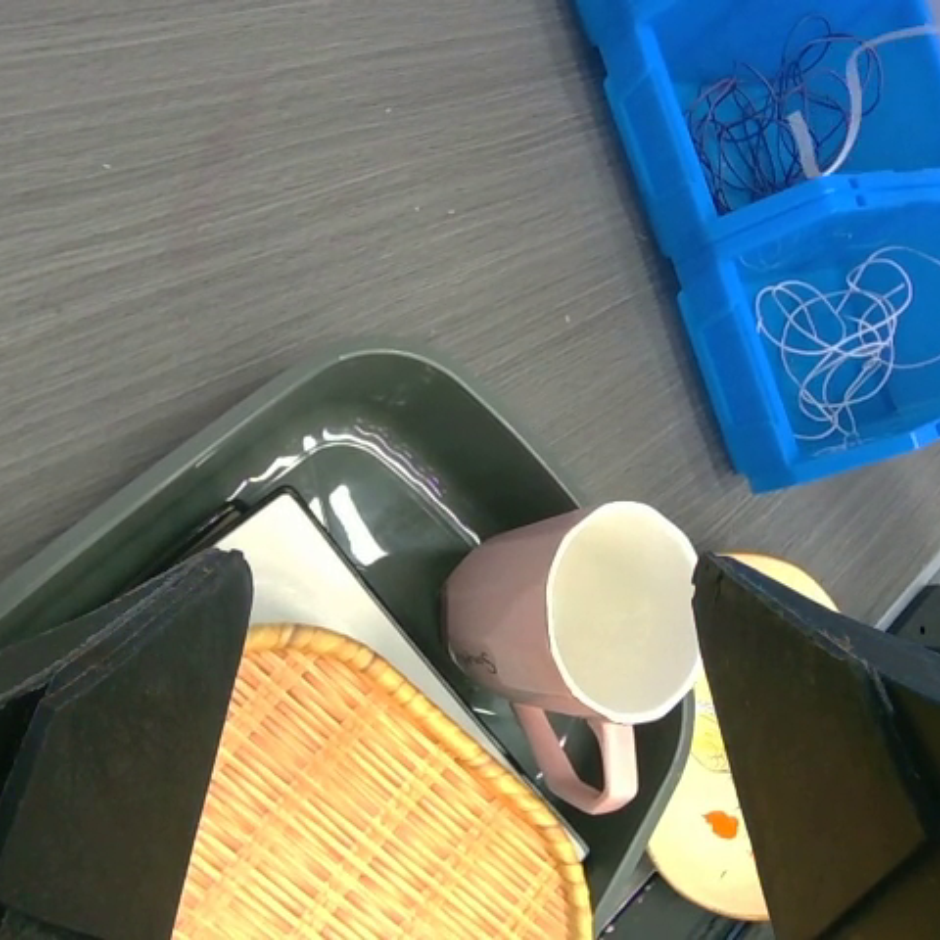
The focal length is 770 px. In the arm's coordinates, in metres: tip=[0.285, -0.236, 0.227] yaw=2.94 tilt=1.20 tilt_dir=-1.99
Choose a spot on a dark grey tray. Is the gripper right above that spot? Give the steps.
Dark grey tray: pixel (410, 469)
Spot straight below the gripper: (276, 620)
Offset right in the picture: about 0.077 m
Offset up in the picture: about 0.081 m
Picture right, in the arm's axes = (cos(yaw), sin(yaw)) = (cos(2.94), sin(2.94)) = (-0.980, 0.200)
Picture up, in the arm's axes = (-sin(yaw), cos(yaw)) = (-0.200, -0.980)
Move = offset right * picture right + offset up * picture up = 0.077 * (-0.980, 0.200) + 0.081 * (-0.200, -0.980) = (-0.092, -0.064) m
New position = tip + move = (0.285, -0.236) + (-0.092, -0.064) = (0.193, -0.300) m
Length of the move = sqrt((-0.092)^2 + (-0.064)^2) = 0.112 m
Lined up (within 0.02 m)? 0.112 >= 0.02, so no
